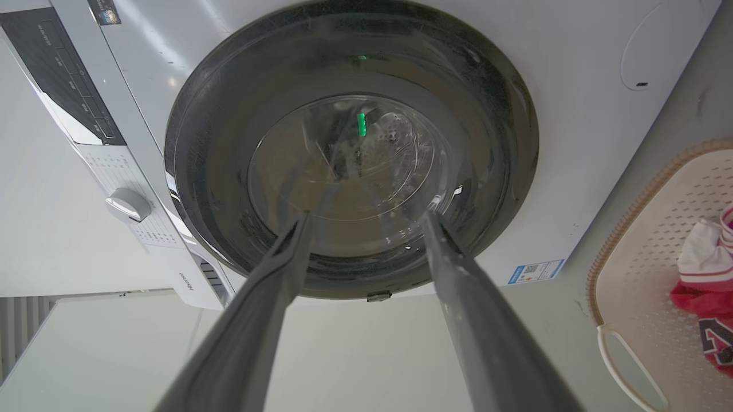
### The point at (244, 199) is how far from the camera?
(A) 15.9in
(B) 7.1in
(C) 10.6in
(A) 15.9in

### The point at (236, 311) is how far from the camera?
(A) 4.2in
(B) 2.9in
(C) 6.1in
(B) 2.9in

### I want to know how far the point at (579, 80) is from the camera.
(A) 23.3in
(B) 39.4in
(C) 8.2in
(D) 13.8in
(D) 13.8in

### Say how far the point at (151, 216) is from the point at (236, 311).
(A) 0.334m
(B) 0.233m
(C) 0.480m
(C) 0.480m

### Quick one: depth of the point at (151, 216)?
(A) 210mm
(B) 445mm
(B) 445mm

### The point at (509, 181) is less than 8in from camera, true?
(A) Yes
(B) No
(B) No

